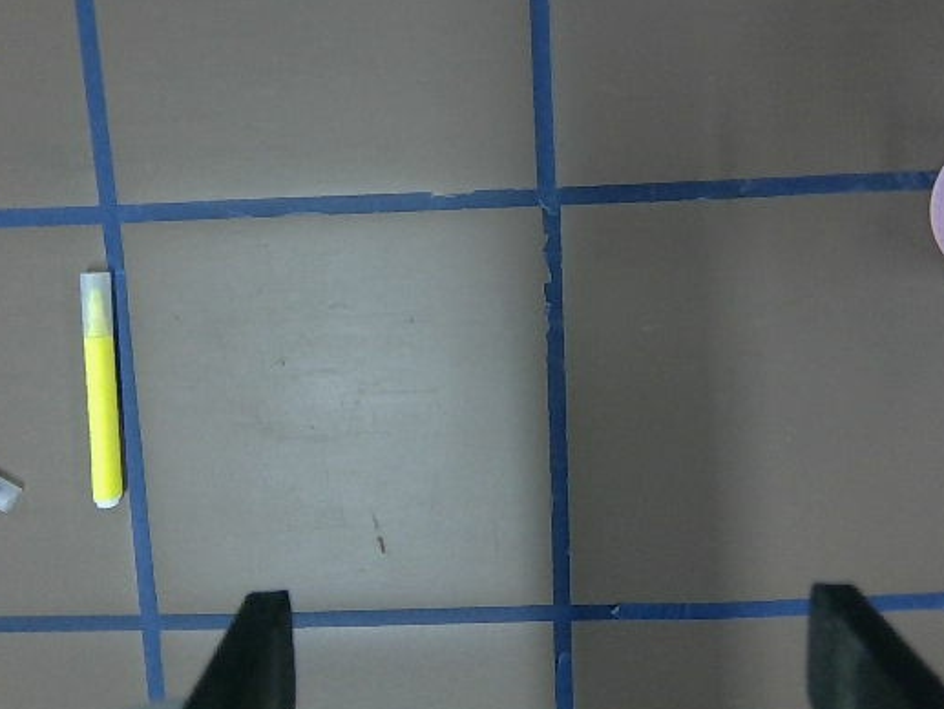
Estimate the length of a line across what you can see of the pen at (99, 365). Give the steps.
Actual size ≈ 13.1 cm
Edges: (94, 272), (108, 506)
Size in pixels = √((108 - 94)² + (506 - 272)²) = 234 px
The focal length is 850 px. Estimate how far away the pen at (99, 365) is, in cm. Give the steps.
Depth = focal length × actual size / size in pixels = 850 × 13.1 / 234 = 47.6 cm
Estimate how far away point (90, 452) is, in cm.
48.2
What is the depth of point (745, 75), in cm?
44.6
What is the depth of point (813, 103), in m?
0.448
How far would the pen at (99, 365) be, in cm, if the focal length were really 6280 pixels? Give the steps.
Depth = focal length × actual size / size in pixels = 6280 × 13.1 / 234 = 351.6 cm
